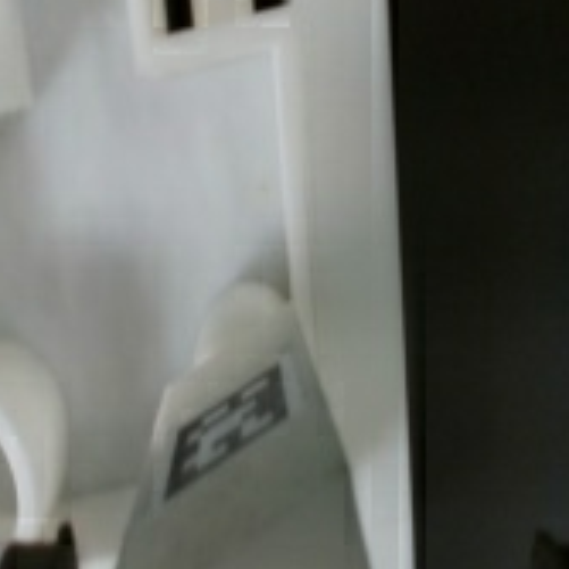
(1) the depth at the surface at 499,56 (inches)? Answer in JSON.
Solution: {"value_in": 6.1}
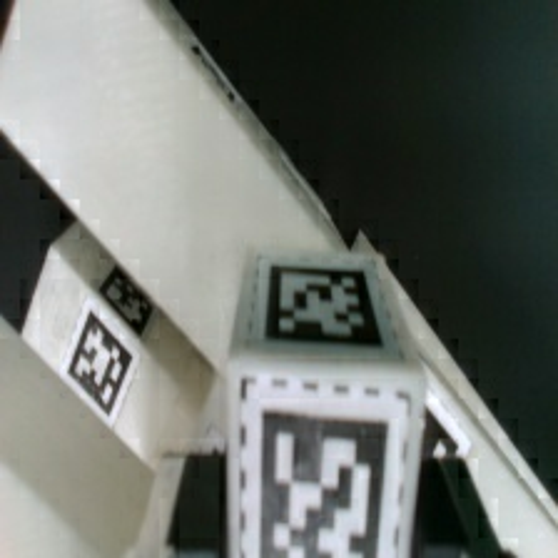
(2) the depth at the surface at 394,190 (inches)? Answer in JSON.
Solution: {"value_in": 7.6}
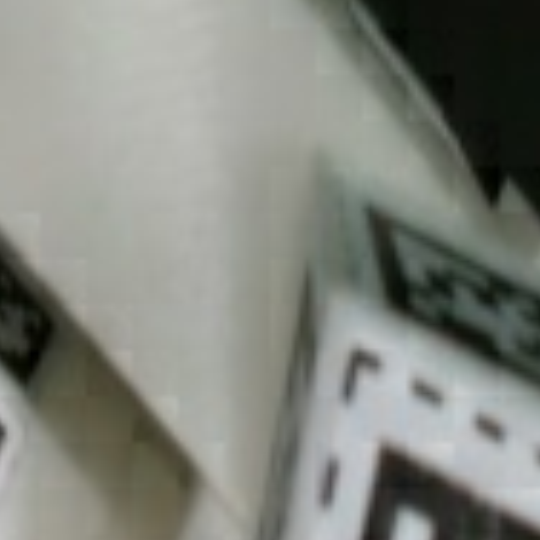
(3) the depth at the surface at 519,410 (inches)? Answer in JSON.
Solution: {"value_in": 2.6}
